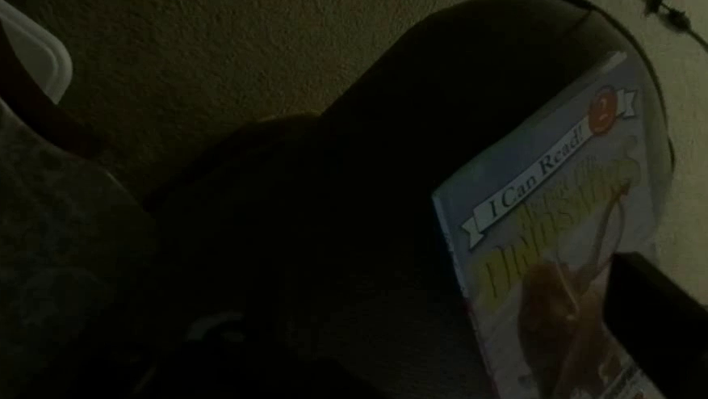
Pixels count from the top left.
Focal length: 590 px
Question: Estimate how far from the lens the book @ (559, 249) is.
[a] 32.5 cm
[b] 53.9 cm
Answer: a

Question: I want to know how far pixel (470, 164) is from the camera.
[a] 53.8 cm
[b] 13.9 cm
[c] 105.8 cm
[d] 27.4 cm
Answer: d

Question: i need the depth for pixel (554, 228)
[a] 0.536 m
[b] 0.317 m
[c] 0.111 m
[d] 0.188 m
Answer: b

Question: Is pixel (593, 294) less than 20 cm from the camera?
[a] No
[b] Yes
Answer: a

